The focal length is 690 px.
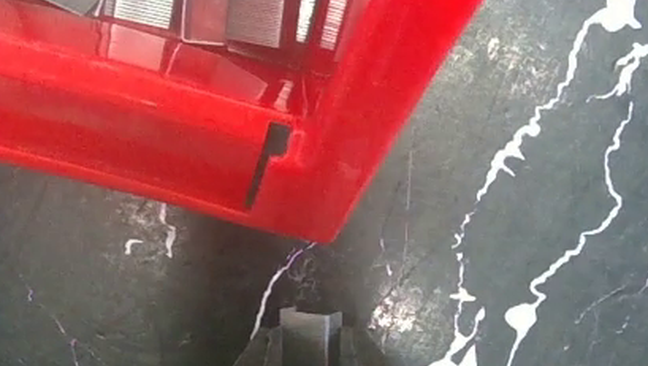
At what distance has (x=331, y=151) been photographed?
0.091 meters

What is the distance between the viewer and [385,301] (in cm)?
15.2

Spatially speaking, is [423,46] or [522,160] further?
[522,160]

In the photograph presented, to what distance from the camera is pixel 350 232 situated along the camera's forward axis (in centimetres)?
14.8

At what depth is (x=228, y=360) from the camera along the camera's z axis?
5.95 inches

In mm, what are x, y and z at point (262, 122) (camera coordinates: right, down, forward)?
(-9, -8, 97)

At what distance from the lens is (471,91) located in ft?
0.473

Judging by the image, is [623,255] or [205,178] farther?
[623,255]

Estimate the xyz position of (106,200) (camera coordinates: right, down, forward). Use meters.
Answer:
(-0.045, 0.004, 0.142)

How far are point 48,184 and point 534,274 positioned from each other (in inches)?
4.19

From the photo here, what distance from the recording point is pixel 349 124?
85 mm

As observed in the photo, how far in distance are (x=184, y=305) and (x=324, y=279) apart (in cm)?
3.1

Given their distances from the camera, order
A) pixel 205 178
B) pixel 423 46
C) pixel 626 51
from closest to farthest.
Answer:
pixel 423 46 < pixel 205 178 < pixel 626 51

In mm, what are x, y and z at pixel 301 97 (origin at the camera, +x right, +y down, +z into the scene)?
(-3, -13, 108)

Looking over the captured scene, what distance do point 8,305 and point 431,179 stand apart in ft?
0.309

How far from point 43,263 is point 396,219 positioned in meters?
0.076

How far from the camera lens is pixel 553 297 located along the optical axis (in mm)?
155

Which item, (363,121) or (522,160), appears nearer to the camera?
(363,121)

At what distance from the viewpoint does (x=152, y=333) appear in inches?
5.85

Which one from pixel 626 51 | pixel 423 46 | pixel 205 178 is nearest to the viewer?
pixel 423 46

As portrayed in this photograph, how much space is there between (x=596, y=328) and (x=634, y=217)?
1.06 inches

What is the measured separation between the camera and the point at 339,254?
5.85 inches
